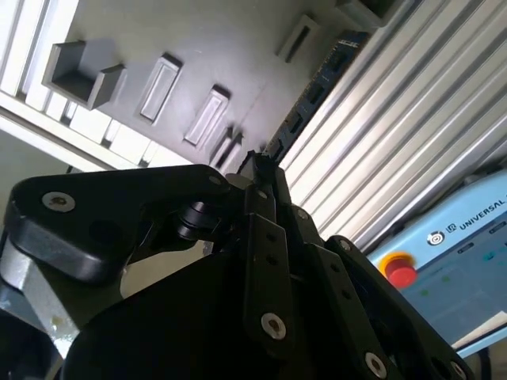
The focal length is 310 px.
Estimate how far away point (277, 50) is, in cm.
25.5
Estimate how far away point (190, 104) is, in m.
0.27
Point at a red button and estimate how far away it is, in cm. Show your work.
Location: (400, 272)
Edges: (392, 261), (409, 285)
Size in pixels = √((409 - 392)² + (285 - 261)²) = 29 px
Actual size ≈ 3.0 cm
Distance = focal length · actual size / size in pixels = 310 · 3.0 / 29 = 32.1 cm
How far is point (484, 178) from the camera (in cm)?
29.3
